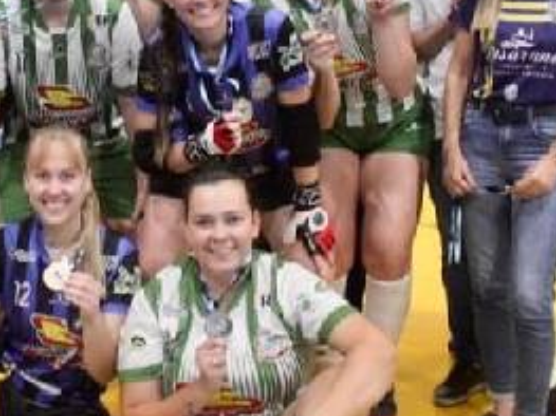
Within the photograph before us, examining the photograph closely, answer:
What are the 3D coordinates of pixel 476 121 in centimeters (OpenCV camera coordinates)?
(67, -30, 435)

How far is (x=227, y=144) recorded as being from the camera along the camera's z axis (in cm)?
391

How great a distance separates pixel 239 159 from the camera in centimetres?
403

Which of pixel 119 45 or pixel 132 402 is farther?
pixel 119 45

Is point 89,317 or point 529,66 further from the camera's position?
point 529,66

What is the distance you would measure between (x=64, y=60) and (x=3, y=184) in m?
0.54

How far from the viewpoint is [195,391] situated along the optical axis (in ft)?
11.2

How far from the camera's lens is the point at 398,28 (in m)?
4.32

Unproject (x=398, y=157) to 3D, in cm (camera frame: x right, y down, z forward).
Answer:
(42, -18, 452)

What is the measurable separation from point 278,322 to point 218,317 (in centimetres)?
17

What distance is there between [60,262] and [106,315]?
22cm

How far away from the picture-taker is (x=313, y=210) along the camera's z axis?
4126 millimetres

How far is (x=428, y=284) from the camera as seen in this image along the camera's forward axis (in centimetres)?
686

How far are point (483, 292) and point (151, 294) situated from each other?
1356mm

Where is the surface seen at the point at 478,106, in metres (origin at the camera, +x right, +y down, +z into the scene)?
(0.67, -0.35, 4.34)

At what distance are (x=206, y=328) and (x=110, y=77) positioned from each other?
1170 mm

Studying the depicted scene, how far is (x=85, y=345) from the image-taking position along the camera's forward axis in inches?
141

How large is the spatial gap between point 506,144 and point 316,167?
64 centimetres

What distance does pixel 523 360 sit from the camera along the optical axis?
4.33 meters

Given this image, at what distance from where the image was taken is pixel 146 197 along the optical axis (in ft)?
13.7

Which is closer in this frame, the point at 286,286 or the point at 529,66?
the point at 286,286
